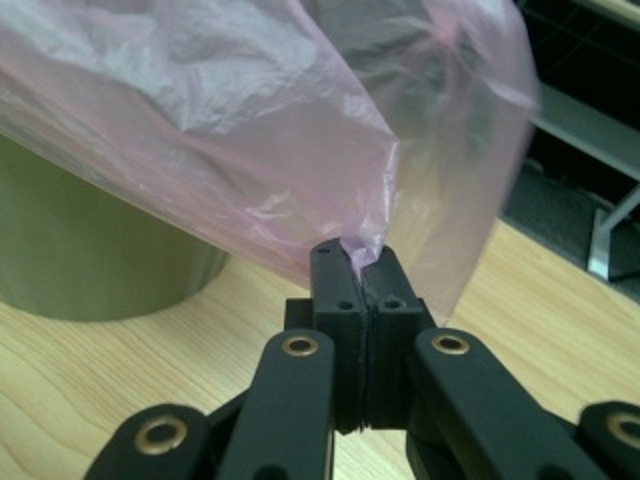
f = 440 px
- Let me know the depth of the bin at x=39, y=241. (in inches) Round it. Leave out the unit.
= 7
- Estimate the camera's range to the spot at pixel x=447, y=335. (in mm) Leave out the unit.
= 72
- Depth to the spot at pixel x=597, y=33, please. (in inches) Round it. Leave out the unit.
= 61
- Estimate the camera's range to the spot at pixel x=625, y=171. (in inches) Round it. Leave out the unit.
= 67
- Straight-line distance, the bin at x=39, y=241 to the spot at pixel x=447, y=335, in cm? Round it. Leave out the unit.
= 17
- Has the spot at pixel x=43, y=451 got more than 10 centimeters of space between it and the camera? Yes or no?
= Yes
